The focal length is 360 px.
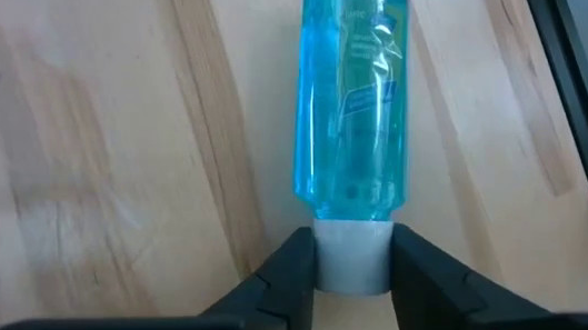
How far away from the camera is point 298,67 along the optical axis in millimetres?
102

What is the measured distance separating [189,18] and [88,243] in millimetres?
62

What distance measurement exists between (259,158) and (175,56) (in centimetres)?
3.4

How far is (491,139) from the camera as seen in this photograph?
0.112 m

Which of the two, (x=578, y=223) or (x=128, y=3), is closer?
(x=128, y=3)

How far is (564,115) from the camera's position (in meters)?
0.119

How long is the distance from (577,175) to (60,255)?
15.7cm

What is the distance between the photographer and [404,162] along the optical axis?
9.0 centimetres

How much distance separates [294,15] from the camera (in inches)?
4.06

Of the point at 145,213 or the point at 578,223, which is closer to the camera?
the point at 145,213

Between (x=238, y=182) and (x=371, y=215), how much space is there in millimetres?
36

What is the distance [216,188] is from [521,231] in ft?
0.318

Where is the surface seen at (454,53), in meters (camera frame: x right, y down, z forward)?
(0.051, -0.035, 0.112)

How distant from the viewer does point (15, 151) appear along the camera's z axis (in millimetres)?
88

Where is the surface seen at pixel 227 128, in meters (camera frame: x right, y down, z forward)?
(-0.017, -0.010, 0.097)

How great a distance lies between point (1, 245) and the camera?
0.280ft

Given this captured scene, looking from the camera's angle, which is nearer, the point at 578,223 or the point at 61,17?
the point at 61,17

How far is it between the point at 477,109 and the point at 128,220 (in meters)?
0.106

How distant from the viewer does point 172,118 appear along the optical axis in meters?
0.095

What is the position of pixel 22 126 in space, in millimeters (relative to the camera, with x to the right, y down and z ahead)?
(-63, -9, 88)

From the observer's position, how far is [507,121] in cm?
11.4
